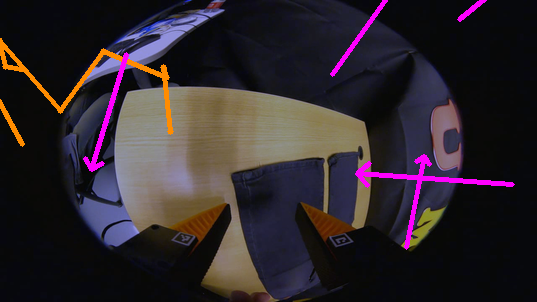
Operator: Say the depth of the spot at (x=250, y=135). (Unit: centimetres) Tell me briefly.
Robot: Estimated at 20.9cm.
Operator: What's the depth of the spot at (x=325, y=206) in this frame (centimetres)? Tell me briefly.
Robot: 28.4cm from the camera.
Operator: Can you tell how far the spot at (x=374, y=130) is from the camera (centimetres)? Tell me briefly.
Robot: Close to 46.1cm.
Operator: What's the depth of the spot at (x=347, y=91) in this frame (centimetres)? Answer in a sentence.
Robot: It's about 51.4cm away.
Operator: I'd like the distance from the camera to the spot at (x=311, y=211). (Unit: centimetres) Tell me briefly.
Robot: Somewhere near 12.4cm.
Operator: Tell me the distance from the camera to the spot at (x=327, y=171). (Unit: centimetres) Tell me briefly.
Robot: Roughly 29.2cm from the viewpoint.
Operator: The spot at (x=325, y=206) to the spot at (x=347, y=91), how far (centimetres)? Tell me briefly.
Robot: roughly 60.2cm
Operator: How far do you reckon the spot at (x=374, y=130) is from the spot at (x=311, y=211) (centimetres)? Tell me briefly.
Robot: ~58.8cm
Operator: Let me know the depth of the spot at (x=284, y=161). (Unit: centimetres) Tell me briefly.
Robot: 23.6cm or so.
